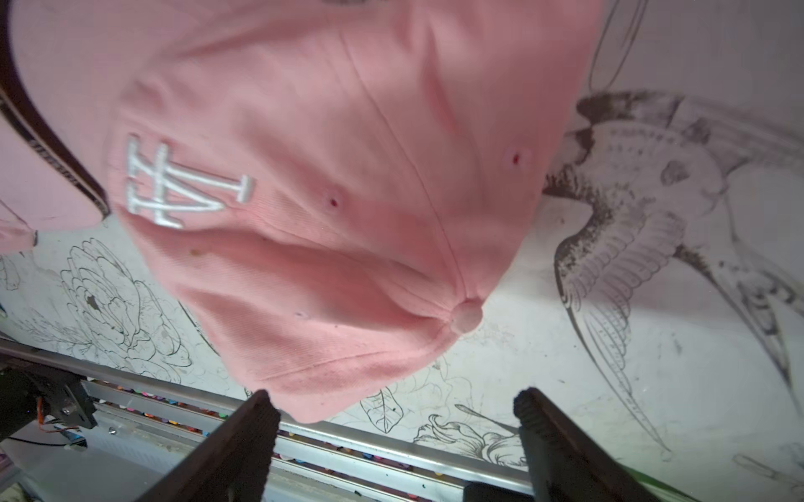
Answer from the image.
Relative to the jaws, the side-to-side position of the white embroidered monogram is 79 mm left.
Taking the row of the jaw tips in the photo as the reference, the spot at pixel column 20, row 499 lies below it.
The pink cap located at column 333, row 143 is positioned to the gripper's left.
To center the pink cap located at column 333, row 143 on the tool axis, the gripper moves 20 mm left and 75 mm up.
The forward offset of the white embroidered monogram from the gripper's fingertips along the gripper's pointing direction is 33 mm.
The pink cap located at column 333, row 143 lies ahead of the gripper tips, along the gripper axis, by 29 mm.
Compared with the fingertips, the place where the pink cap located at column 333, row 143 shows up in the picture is higher.
